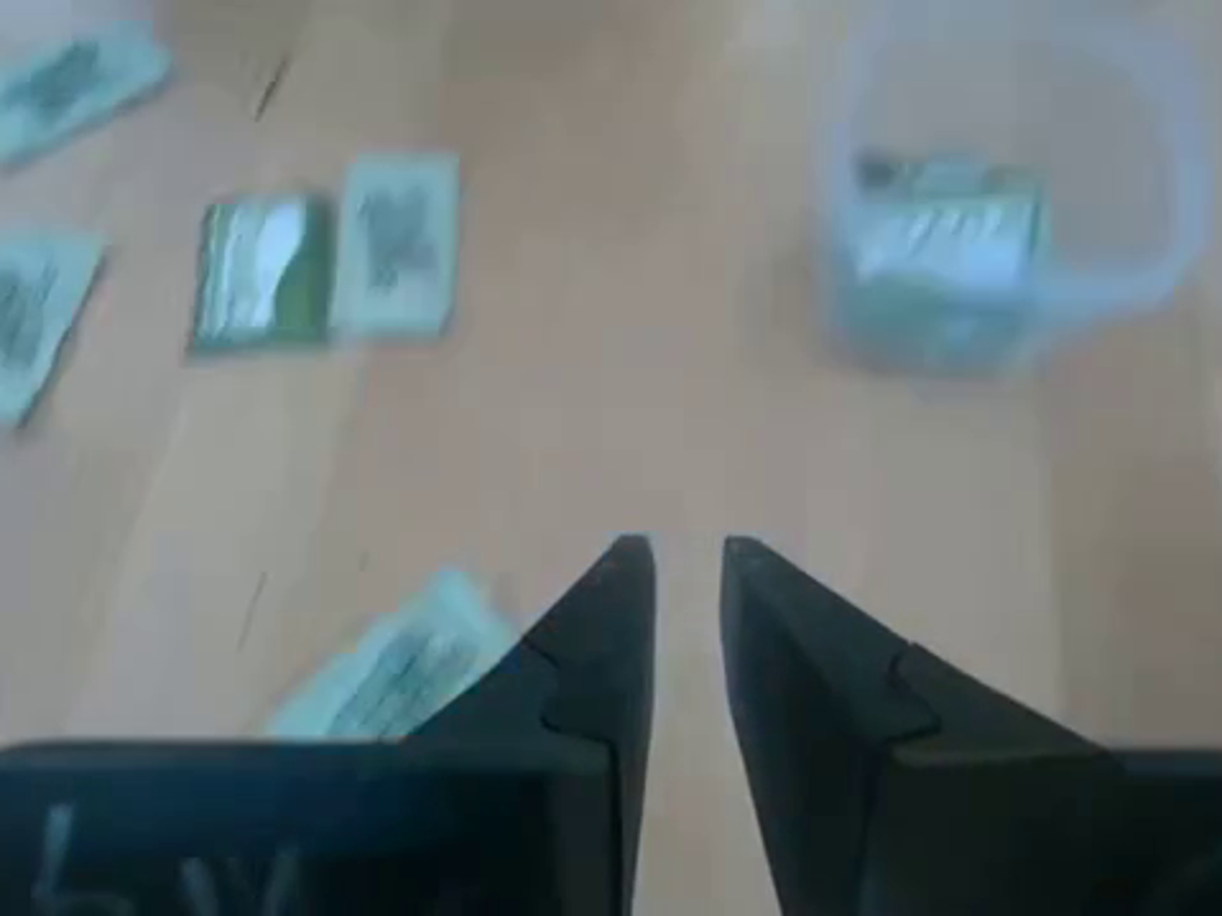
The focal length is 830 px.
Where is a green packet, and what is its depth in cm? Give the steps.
Position in the image: (271, 230)
Edges: (200, 271), (332, 271)
Size in pixels = 332 - 200 = 132 px
Real size ~ 3.8 cm
Distance = focal length * real size / size in pixels = 830 * 3.8 / 132 = 23.9 cm
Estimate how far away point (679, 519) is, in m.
0.212
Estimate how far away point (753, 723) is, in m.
0.090
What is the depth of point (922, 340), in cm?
22.9
